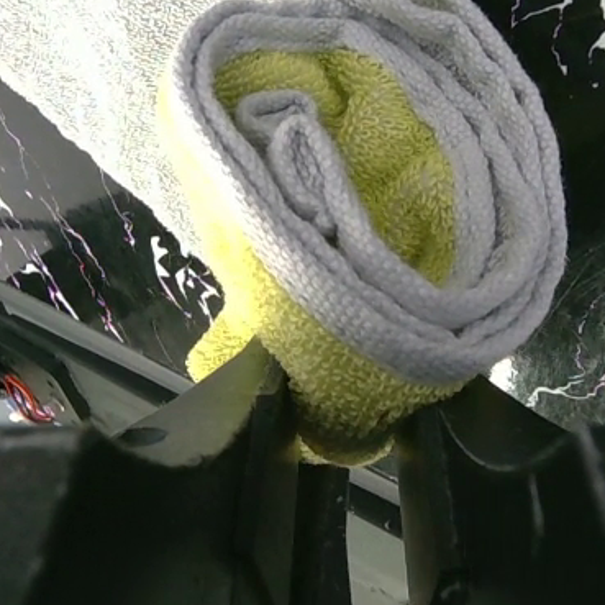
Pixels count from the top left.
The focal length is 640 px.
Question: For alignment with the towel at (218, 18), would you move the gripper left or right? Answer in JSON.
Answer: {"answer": "left"}

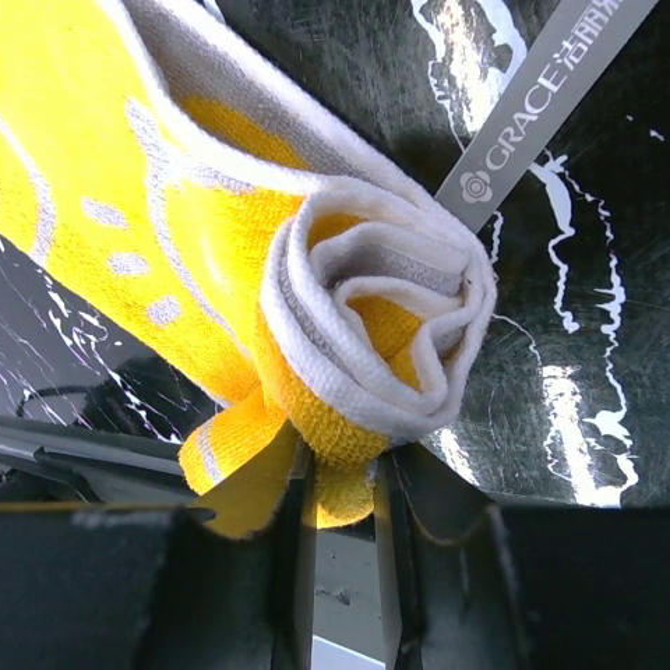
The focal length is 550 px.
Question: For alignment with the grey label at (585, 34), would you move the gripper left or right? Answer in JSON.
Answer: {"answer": "right"}

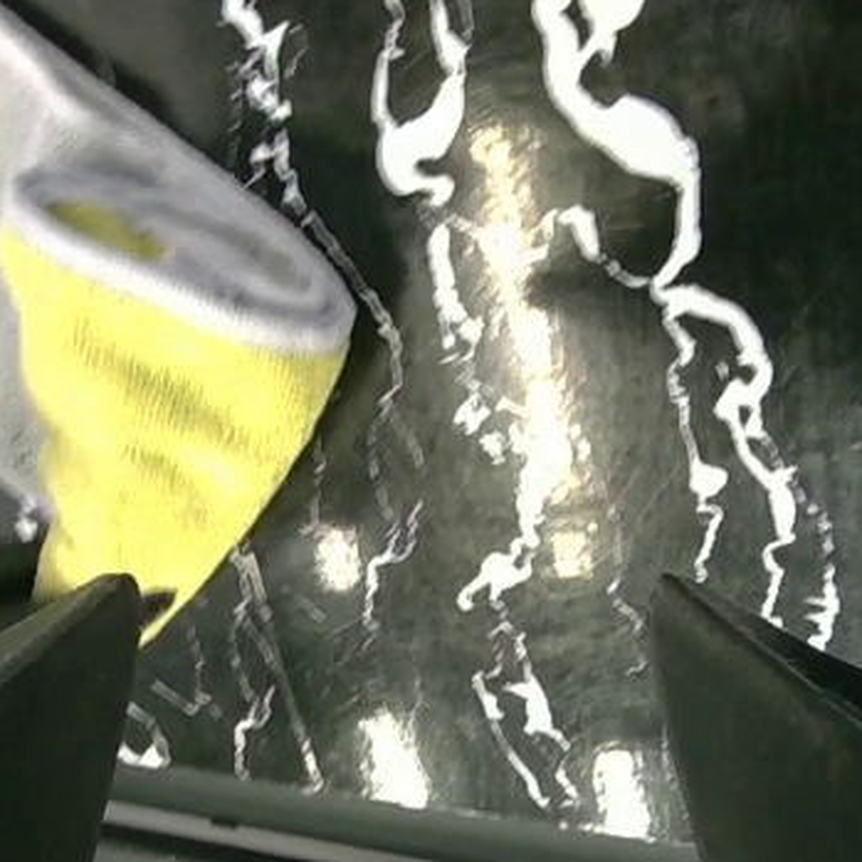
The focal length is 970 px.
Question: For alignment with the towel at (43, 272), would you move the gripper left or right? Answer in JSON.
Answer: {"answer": "left"}

